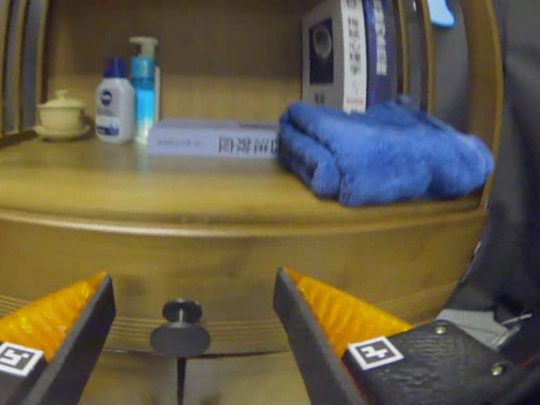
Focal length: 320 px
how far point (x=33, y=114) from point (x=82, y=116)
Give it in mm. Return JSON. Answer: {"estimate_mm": 101}
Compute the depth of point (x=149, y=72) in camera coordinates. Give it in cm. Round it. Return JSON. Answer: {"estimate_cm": 39}
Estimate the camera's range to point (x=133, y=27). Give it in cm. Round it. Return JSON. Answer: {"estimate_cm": 41}
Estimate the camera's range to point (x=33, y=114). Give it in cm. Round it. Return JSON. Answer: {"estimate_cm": 38}
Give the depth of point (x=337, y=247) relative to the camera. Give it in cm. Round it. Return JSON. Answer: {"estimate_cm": 22}
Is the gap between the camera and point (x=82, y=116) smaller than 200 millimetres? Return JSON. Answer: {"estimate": false}
